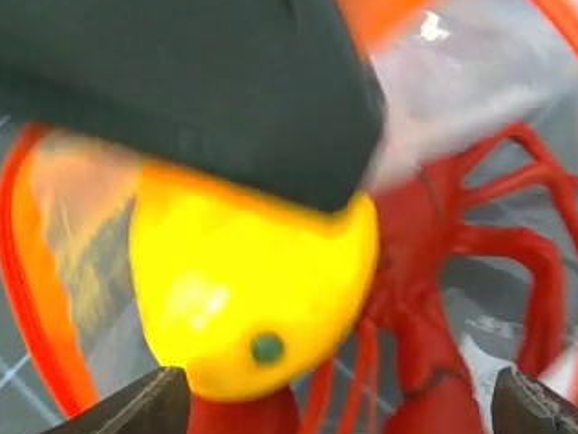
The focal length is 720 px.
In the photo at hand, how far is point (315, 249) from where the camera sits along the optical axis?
0.157 meters

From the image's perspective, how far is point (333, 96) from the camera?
7.5 centimetres

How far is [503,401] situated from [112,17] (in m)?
0.101

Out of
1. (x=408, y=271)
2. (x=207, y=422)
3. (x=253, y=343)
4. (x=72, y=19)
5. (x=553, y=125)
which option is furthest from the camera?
(x=553, y=125)

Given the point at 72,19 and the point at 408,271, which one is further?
the point at 408,271

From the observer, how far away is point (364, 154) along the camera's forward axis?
7.8cm

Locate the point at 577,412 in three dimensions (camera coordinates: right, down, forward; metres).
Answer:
(0.045, 0.030, 0.106)

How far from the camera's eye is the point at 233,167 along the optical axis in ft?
0.250

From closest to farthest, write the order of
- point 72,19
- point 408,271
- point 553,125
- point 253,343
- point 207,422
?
point 72,19
point 253,343
point 207,422
point 408,271
point 553,125

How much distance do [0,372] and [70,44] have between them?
0.312 m

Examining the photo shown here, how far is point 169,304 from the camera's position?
152 millimetres

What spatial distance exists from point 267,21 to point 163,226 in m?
0.092

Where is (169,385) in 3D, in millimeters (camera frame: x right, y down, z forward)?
(-22, 31, 132)

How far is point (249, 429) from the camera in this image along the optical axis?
0.569 ft

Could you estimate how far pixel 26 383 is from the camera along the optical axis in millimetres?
341

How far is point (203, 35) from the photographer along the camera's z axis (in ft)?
0.230

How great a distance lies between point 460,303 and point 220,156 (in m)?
0.264

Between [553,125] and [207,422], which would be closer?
[207,422]

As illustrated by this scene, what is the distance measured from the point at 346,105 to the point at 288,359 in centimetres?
9.1

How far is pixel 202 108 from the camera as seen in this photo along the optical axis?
7.3cm

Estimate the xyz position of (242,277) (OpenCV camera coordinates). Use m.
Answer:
(-0.010, 0.013, 0.151)
